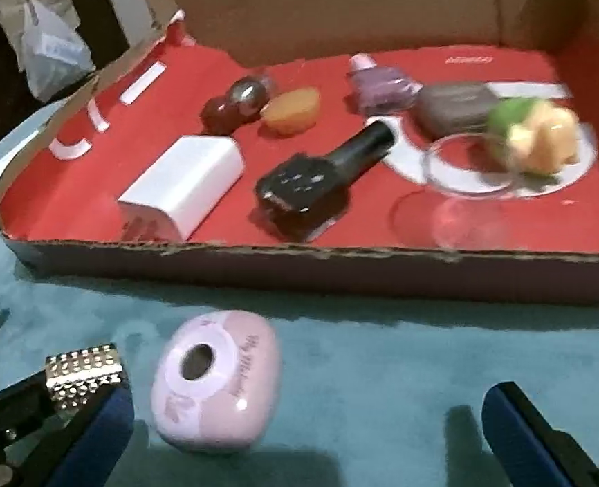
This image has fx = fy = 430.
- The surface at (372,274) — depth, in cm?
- Around 14 cm.
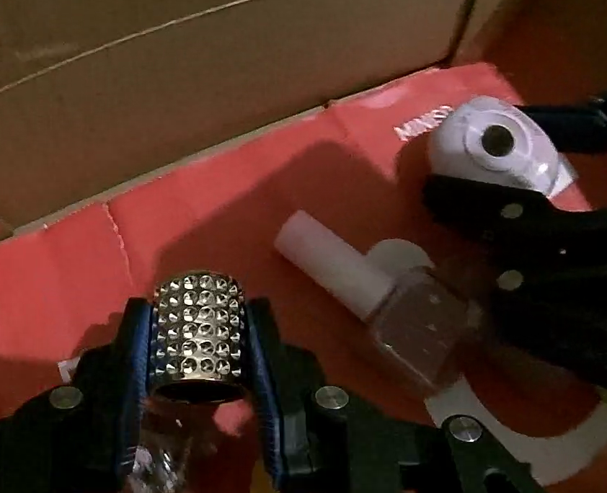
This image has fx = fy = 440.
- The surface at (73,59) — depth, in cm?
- Around 10 cm.
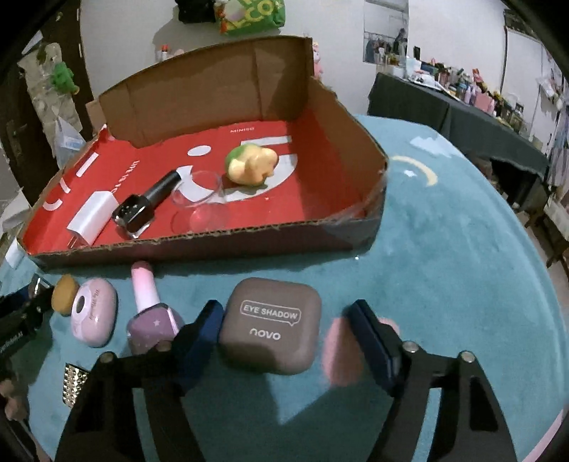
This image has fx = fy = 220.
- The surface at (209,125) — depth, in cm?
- Around 29 cm.
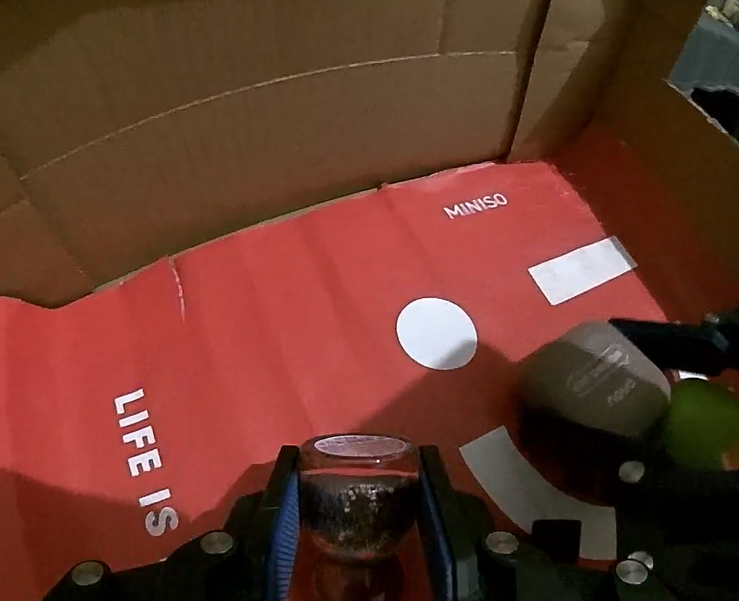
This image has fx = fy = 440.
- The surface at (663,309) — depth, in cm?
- Around 18 cm.
